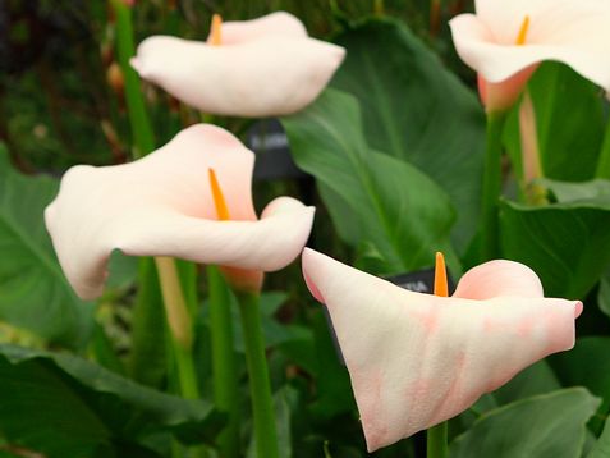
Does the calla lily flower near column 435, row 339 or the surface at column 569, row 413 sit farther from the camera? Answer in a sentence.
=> The surface at column 569, row 413 is farther.
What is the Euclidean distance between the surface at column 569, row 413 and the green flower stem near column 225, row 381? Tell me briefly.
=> Best guess: 20.8 centimetres.
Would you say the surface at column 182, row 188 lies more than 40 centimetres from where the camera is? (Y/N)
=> Y.
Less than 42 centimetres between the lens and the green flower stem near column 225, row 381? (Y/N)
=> N.
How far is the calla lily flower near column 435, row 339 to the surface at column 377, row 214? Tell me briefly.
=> Just about 27.2 centimetres.
